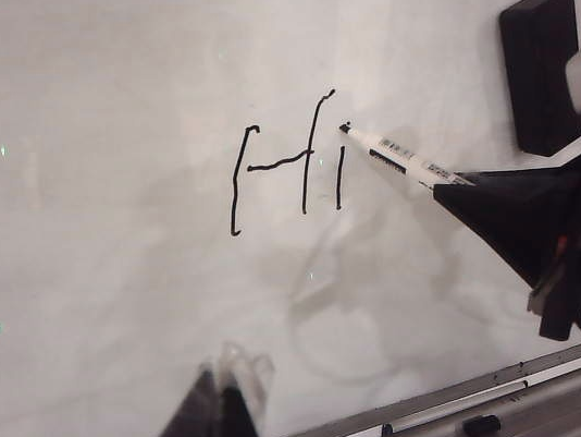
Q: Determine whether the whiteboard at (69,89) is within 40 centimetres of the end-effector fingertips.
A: yes
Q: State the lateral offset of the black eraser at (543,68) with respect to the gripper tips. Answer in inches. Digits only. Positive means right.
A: +8.6
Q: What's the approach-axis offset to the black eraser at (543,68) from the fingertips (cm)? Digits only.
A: 30.9
